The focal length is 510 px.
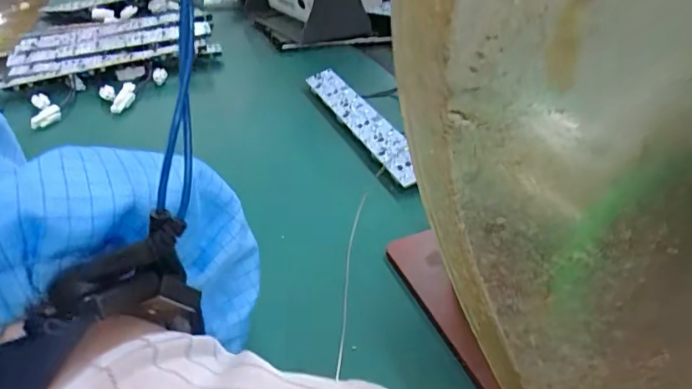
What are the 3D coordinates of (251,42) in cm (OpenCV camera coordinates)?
(-10.1, -16.2, 54.3)

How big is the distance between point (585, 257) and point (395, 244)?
13.6cm

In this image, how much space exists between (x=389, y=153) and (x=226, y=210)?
171mm

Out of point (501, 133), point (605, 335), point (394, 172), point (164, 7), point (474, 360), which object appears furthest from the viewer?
point (164, 7)

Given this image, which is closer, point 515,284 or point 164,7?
point 515,284

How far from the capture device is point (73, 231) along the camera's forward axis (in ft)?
0.412

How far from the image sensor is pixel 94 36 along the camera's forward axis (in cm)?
55.3

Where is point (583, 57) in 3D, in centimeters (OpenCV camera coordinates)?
(4.5, -2.6, 9.6)

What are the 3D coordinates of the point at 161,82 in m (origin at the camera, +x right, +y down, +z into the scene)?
(-0.174, -0.106, 0.481)

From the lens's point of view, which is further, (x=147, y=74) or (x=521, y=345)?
(x=147, y=74)

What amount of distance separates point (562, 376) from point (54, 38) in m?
0.605

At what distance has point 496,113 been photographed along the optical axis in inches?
4.13

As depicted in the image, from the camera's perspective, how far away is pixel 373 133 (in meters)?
0.352

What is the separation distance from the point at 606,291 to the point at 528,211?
0.030 meters

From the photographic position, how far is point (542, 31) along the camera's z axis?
0.091 meters

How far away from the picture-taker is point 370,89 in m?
0.433

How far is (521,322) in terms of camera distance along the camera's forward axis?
0.440 ft

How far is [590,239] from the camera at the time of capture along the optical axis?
0.125 meters

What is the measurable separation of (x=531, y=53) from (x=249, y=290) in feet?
0.437

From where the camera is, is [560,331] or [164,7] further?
[164,7]

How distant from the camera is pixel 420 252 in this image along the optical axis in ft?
0.817

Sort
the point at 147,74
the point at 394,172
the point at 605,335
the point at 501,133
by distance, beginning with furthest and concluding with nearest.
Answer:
the point at 147,74 > the point at 394,172 > the point at 605,335 > the point at 501,133
